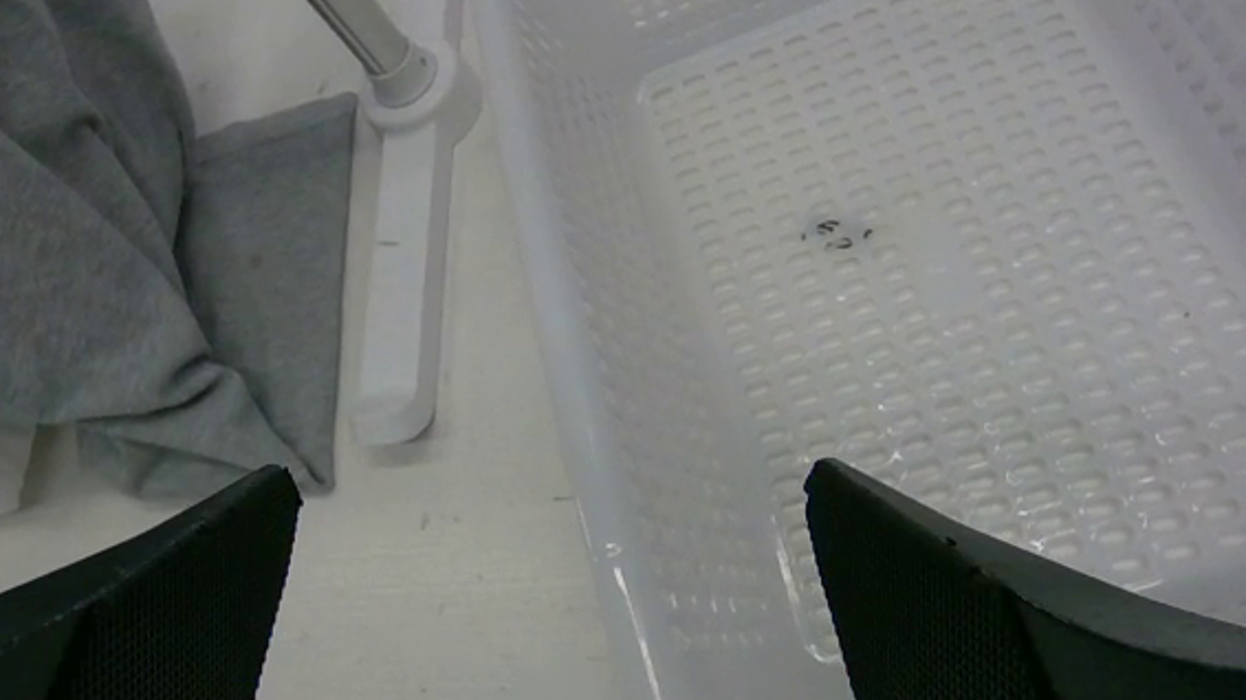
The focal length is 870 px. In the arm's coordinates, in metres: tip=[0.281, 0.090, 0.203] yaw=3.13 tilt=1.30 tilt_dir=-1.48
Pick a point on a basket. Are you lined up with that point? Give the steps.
Basket: pixel (872, 100)
Going straight down, the gripper lands at: (693, 573)
Offset right in the picture ≈ 0.076 m
Offset up in the picture ≈ 0.204 m
Picture right, in the arm's axes = (cos(yaw), sin(yaw)) = (cos(3.13), sin(3.13)) = (-1.000, 0.012)
Picture up, in the arm's axes = (-sin(yaw), cos(yaw)) = (-0.012, -1.000)
Move = offset right × picture right + offset up × picture up = 0.076 × (-1.000, 0.012) + 0.204 × (-0.012, -1.000) = (-0.078, -0.203) m
Goal = tip + move = (0.281, 0.090) + (-0.078, -0.203) = (0.203, -0.113) m
Length of the move = √((-0.078)² + (-0.203)²) = 0.217 m
Lined up (within 0.02 m)? 0.217 ≥ 0.02, so no
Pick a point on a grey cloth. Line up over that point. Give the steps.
Grey cloth: pixel (20, 227)
Going straight down, the gripper lands at: (693, 573)
Offset right in the picture ≈ -0.256 m
Offset up in the picture ≈ 0.145 m
Picture right, in the arm's axes = (cos(yaw), sin(yaw)) = (cos(3.13), sin(3.13)) = (-1.000, 0.012)
Picture up, in the arm's axes = (-sin(yaw), cos(yaw)) = (-0.012, -1.000)
Move = offset right × picture right + offset up × picture up = -0.256 × (-1.000, 0.012) + 0.145 × (-0.012, -1.000) = (0.254, -0.148) m
Goal = tip + move = (0.281, 0.090) + (0.254, -0.148) = (0.535, -0.058) m
Length of the move = √(0.254² + (-0.148)²) = 0.294 m
Lined up to begin with (within 0.02 m)? 0.294 ≥ 0.02, so no
